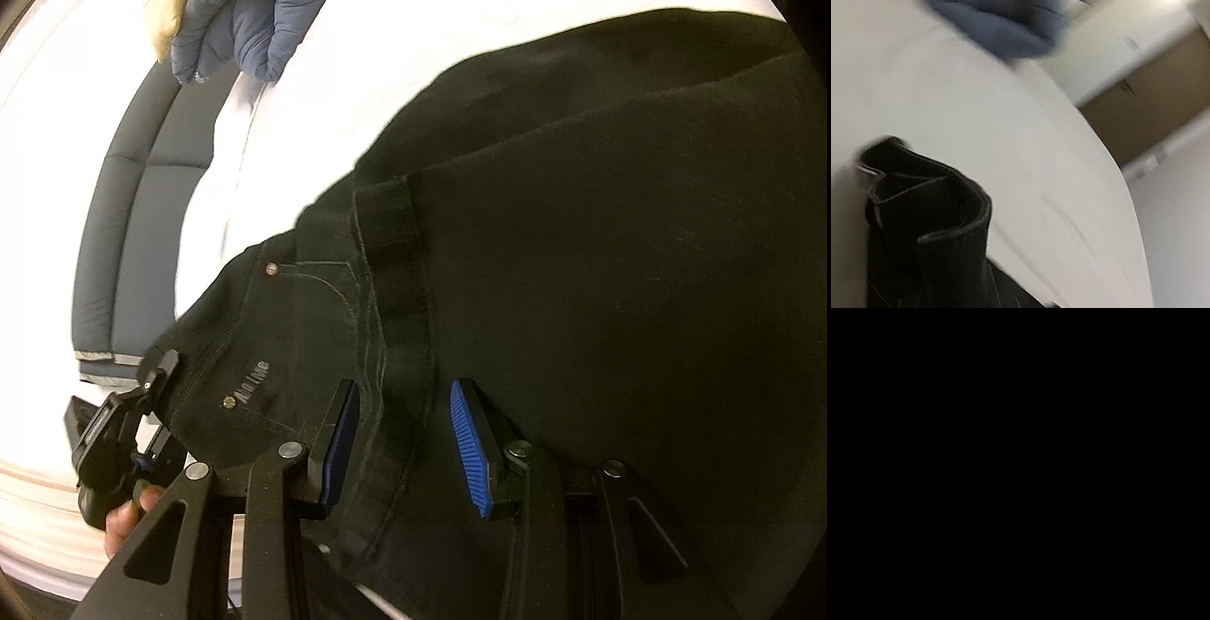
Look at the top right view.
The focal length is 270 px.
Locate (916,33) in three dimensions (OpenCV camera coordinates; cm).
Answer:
(-20.7, -26.9, 52.9)

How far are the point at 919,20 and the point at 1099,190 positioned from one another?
713 millimetres

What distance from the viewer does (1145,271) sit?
88.7 centimetres

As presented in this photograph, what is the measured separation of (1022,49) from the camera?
71.9 centimetres

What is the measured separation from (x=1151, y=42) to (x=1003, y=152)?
311.1 centimetres

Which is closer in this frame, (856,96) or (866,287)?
(866,287)

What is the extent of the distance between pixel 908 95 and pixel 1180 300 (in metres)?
2.793

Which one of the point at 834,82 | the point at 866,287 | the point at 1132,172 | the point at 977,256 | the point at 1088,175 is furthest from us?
the point at 1132,172

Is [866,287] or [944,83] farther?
[944,83]

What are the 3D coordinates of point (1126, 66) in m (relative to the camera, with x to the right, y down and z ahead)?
(1.289, -1.067, 3.035)

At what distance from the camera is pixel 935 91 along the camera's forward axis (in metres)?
0.430

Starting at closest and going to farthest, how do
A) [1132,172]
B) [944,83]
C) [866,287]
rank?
1. [866,287]
2. [944,83]
3. [1132,172]

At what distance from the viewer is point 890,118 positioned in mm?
308

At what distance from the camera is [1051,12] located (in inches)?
26.05

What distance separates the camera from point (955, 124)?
413mm

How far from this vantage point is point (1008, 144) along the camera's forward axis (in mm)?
511

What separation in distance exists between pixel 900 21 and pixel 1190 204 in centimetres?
328.1

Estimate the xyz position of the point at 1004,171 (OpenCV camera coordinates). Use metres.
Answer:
(-0.025, 0.028, 0.441)

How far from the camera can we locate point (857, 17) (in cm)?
40.1

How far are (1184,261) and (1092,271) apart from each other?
255.3 cm

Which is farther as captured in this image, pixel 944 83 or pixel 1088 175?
pixel 1088 175

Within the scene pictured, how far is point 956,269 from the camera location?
69mm

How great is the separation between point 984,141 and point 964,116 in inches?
2.05
